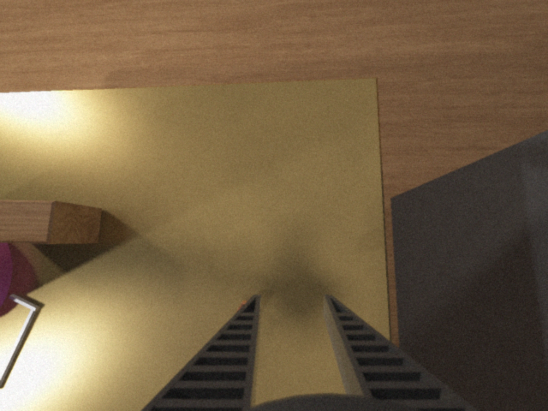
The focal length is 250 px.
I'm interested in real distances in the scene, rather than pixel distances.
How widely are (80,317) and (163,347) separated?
0.217 ft

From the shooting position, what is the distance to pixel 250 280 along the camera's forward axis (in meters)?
0.17

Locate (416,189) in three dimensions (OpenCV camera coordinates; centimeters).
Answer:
(35.1, -3.9, 61.7)

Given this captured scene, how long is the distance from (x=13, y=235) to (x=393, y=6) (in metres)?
1.16

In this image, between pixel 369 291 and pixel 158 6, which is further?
pixel 158 6

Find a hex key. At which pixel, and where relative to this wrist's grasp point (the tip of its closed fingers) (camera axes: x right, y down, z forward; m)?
[20, 335], offset (-0.189, 0.041, 0.050)

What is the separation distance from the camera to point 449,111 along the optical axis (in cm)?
80.5

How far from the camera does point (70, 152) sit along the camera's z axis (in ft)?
0.65

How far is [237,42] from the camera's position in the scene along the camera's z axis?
89.8 cm

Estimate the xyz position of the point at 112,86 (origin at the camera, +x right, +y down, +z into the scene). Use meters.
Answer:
(-0.588, -0.435, 0.912)

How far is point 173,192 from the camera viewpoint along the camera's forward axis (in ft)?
0.61

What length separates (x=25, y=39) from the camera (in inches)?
38.15

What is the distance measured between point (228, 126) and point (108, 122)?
0.320 feet

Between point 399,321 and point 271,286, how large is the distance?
2.336 feet

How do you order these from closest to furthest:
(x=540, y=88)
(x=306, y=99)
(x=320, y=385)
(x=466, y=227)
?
(x=320, y=385), (x=306, y=99), (x=466, y=227), (x=540, y=88)

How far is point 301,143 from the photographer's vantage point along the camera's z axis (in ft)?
0.61

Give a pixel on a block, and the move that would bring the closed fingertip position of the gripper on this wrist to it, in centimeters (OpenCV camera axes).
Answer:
[48,222], offset (-14.4, -4.1, 2.1)

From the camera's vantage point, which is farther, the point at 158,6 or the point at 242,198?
the point at 158,6

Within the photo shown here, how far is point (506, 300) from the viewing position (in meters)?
0.36
